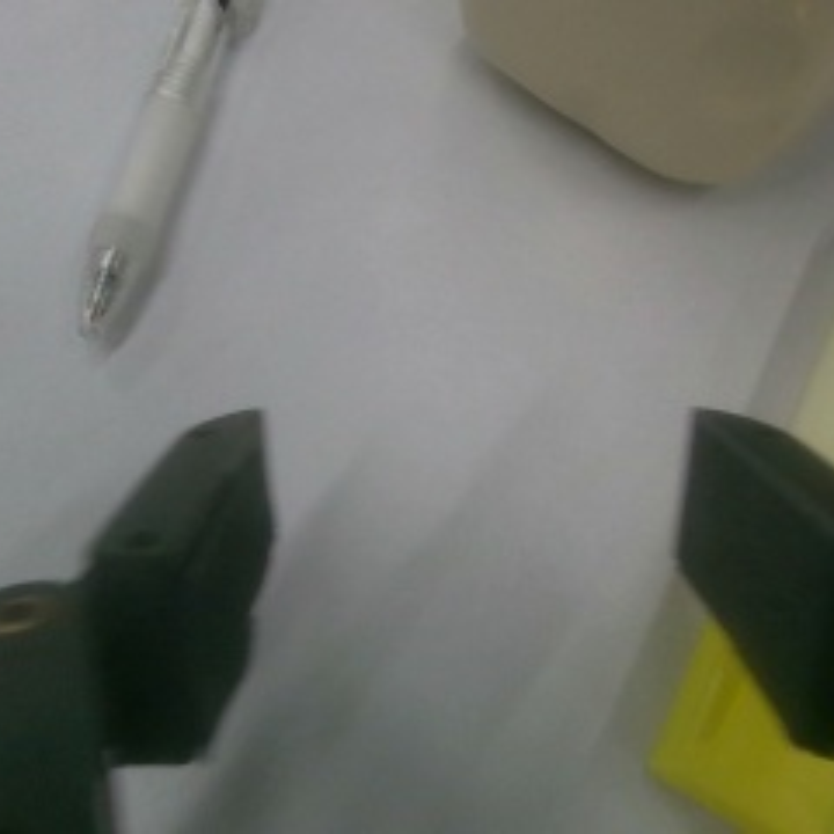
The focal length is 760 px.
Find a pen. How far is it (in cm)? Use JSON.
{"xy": [130, 227], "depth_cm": 14.0}
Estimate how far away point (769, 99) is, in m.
0.13
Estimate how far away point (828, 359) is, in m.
0.13
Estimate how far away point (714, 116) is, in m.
0.14
